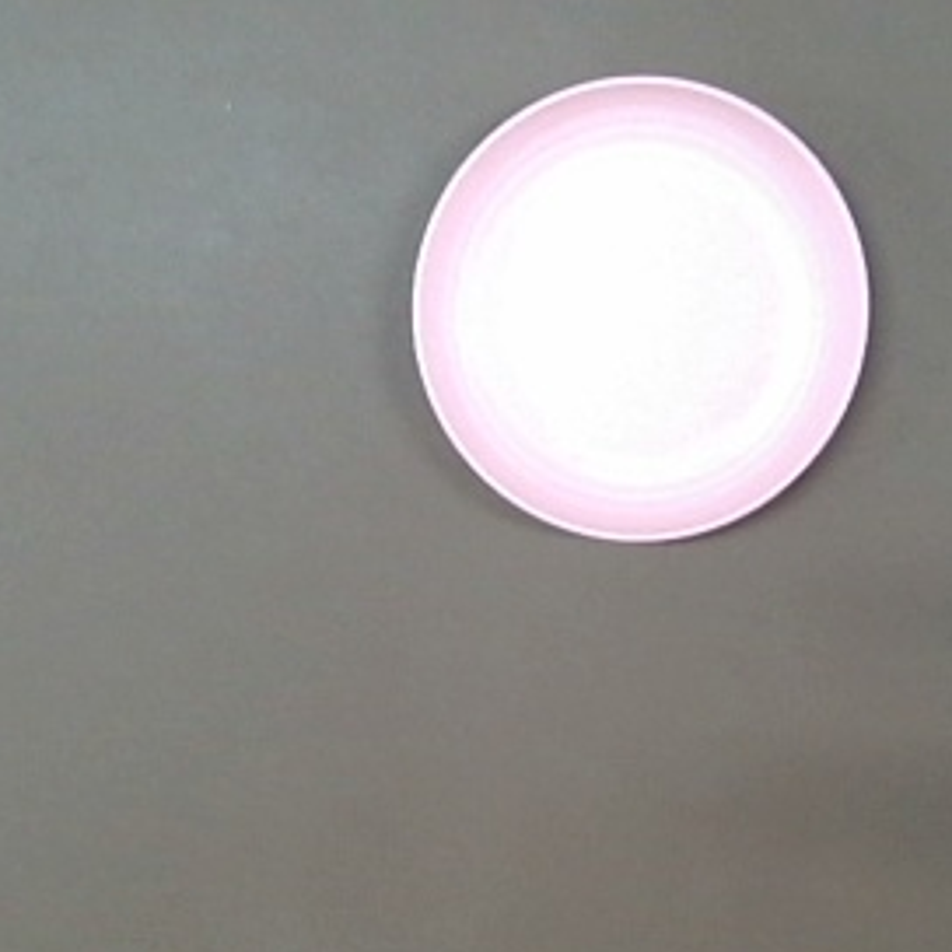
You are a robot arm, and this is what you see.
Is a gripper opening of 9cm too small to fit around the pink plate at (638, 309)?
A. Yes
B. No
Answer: A. Yes
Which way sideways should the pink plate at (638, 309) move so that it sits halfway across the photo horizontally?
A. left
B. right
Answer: A. left
